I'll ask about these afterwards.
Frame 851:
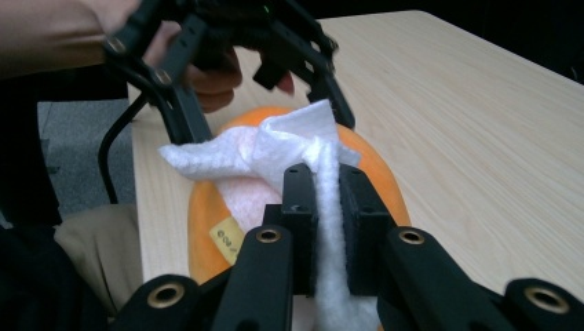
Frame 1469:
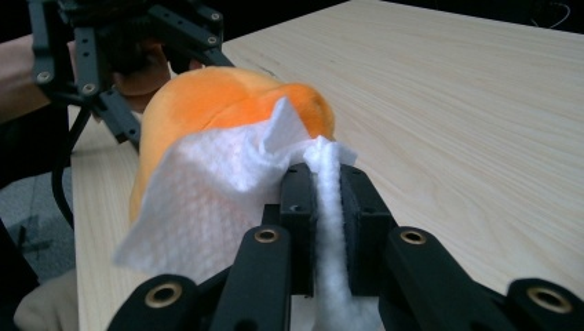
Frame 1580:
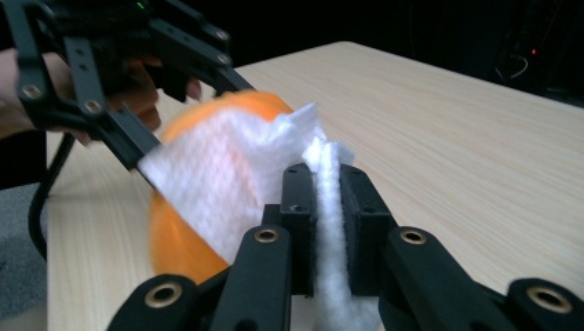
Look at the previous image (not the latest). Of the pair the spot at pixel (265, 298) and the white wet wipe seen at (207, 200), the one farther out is the white wet wipe seen at (207, 200).
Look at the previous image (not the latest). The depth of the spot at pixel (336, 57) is 0.436 m.
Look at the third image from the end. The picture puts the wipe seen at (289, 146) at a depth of 0.113 m.
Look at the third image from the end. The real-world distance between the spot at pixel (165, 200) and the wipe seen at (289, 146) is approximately 0.176 m.
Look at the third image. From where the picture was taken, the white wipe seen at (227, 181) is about 0.101 m away.
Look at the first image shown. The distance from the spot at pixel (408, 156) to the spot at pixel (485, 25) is 1.343 m.
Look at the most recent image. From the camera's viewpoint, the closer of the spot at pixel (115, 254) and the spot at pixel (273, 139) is the spot at pixel (273, 139).
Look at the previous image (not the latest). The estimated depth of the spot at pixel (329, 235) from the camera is 0.085 m.
